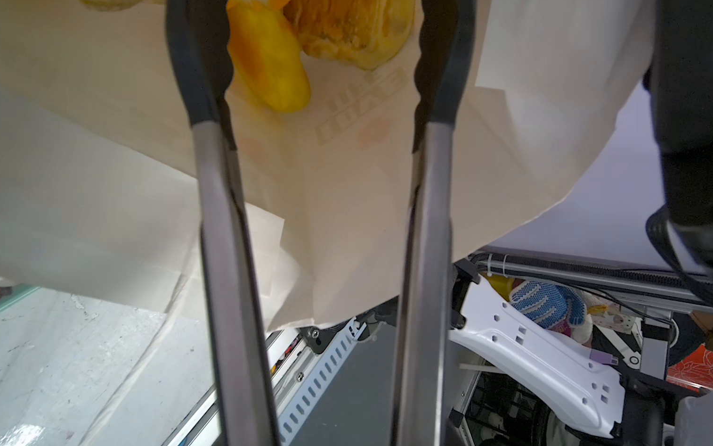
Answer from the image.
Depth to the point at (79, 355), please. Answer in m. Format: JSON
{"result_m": 0.210}
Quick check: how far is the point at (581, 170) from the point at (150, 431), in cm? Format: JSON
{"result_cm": 33.0}
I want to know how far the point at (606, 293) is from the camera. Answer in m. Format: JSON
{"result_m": 0.563}
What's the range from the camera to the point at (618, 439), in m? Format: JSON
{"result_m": 0.310}
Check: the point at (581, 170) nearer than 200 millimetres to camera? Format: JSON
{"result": true}
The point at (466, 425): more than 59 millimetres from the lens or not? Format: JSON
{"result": true}
